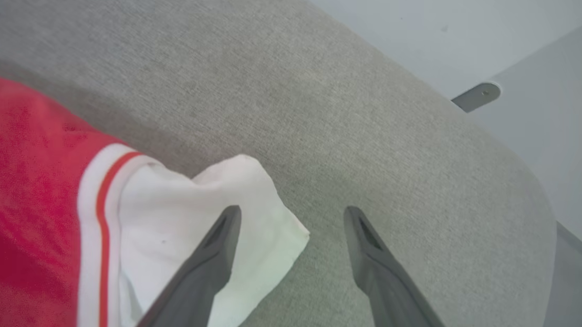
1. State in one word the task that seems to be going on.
Folding
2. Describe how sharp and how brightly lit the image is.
The image is slightly soft and hazy, with fairly even, muted lighting.
3. Along the viewing direction, how far away is the point at column 273, row 214?
It's roughly 14.7 centimeters from the lens.
4. depth of the spot located at column 475, row 95
40.1 centimeters.
5. Checking: how far is the point at column 450, row 300 from my camera right now?
Estimated at 20.7 centimeters.
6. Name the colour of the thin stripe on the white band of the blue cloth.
The cloth is red, with an orange-red stripe.
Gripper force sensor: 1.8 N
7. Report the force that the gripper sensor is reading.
The gripper force sensor reads 1.8 N.
